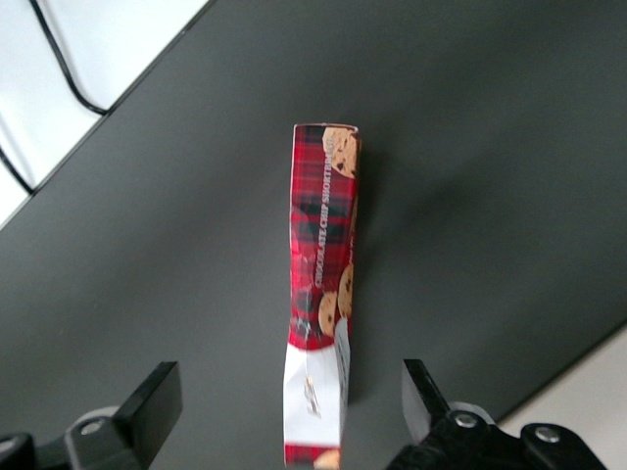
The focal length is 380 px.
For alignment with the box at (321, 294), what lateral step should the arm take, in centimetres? 1.6cm to the right.
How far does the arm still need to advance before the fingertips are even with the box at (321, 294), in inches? Roughly 3.2in.
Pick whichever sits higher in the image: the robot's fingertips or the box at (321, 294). The box at (321, 294).
